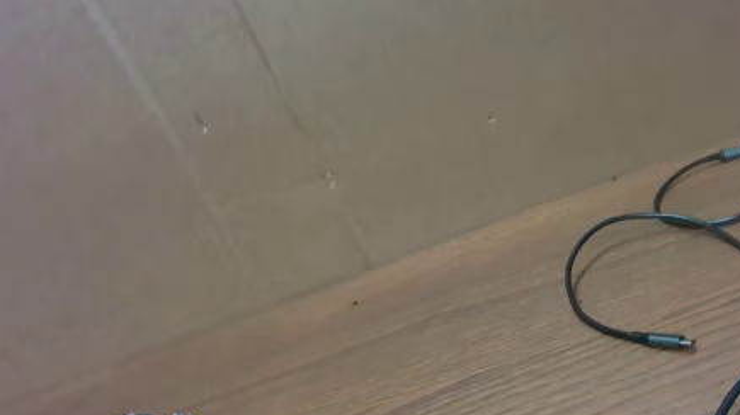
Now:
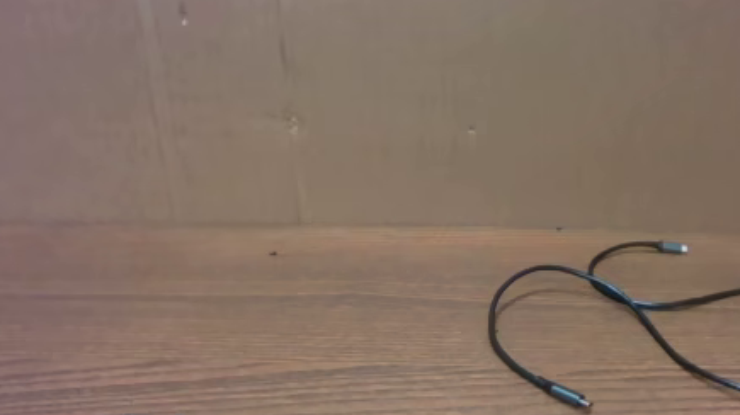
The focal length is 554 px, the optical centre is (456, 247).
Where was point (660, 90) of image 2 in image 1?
[662, 2]
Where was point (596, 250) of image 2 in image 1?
[657, 185]
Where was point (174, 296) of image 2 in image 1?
[281, 373]
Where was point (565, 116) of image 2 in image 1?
[576, 68]
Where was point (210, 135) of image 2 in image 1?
[263, 218]
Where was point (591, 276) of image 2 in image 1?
[658, 213]
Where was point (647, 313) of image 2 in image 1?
[727, 229]
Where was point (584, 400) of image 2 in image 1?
[685, 340]
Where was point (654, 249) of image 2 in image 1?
[716, 161]
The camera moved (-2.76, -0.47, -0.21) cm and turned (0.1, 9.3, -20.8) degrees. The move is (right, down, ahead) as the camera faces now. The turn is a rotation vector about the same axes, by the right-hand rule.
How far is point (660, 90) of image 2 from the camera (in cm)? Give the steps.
In image 1: (662, 2)
Lens distortion: small
With the camera's turn undone = (662, 2) rotated by (-0.1, -9.3, 20.8) degrees = (634, 85)
Shift in x = 634 - 660 = -26 px
Pixels from centre = 634 - 456 = 178 px
Depth = (focal length * move right - pixels from centre * move ahead) / shift = (554 * (-2.76) - 178 * (-0.21)) / (-26) = (-1529.04 - (-37.38)) / (-26) = -1491.66 / (-26) = 57.4 cm
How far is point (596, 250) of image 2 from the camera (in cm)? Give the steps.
In image 1: (657, 185)
Lens distortion: small
With the camera's turn undone = (657, 185) rotated by (-0.1, -9.3, 20.8) degrees = (570, 245)
Shift in x = 570 - 596 = -26 px
Pixels from centre = 570 - 456 = 114 px
Depth = (focal length * move right - pixels from centre * move ahead) / shift = (554 * (-2.76) - 114 * (-0.21)) / (-26) = (-1529.04 - (-23.94)) / (-26) = -1505.1 / (-26) = 57.9 cm
